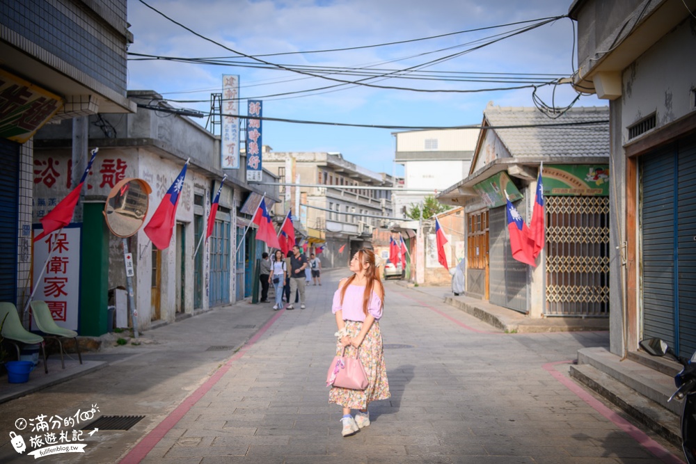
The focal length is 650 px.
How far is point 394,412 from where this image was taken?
695 cm

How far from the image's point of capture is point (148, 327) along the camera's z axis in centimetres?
1395

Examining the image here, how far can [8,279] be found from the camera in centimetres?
921

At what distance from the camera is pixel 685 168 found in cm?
765

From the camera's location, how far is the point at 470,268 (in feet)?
71.1

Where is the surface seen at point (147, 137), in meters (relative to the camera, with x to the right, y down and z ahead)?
(-4.18, -1.97, 13.45)

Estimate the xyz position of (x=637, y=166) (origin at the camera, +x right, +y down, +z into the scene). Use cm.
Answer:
(402, -91, 896)

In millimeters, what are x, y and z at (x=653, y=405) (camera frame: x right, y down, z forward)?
(3142, 1791, 6652)

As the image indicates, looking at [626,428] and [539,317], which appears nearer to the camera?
[626,428]

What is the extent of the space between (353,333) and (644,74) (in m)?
5.38

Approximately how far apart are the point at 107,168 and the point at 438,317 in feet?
31.4

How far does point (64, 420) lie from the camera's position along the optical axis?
658 cm

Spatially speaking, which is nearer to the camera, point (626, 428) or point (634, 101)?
point (626, 428)

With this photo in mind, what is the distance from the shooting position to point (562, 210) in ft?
47.8

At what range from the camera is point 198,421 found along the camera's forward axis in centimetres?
658

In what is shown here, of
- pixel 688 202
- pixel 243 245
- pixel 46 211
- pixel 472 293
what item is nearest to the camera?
pixel 688 202

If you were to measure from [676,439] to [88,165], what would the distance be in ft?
32.2

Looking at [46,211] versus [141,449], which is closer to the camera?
[141,449]

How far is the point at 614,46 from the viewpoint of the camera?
8.17 metres

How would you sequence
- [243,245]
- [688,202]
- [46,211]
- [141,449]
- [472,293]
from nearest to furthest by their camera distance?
[141,449]
[688,202]
[46,211]
[472,293]
[243,245]

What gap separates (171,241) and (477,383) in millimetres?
9400

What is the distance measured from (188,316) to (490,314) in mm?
7849

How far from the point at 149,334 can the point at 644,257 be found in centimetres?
941
